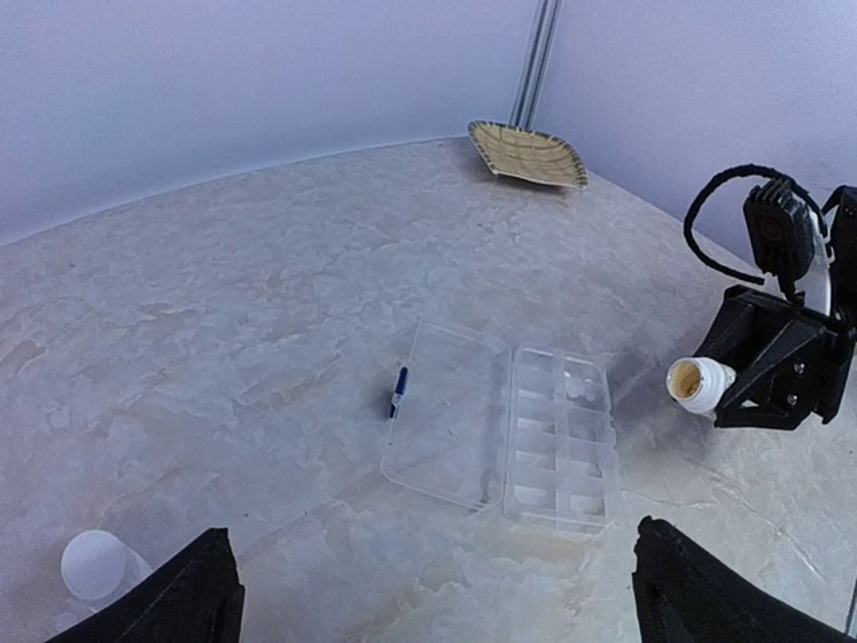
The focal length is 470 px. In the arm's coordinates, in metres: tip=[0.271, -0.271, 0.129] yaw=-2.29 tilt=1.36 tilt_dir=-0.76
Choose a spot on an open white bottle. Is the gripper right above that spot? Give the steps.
Open white bottle: pixel (696, 385)
Spot straight below the gripper: below the image
Error right in the image ~ 0.142 m
Error up in the image ~ 0.105 m
Image right, in the arm's axes = (cos(yaw), sin(yaw)) = (cos(-2.29), sin(-2.29)) = (-0.659, -0.752)
Image up, in the arm's axes = (-sin(yaw), cos(yaw)) = (0.752, -0.659)
Move = error right * image right + error up * image up = 0.142 * (-0.659, -0.752) + 0.105 * (0.752, -0.659) = (-0.015, -0.176) m
Target = tip + move = (0.271, -0.271) + (-0.015, -0.176) = (0.256, -0.447) m
Length of the move = sqrt((-0.015)**2 + (-0.176)**2) = 0.177 m
Lined up (within 0.02 m)? 0.177 >= 0.02, so no
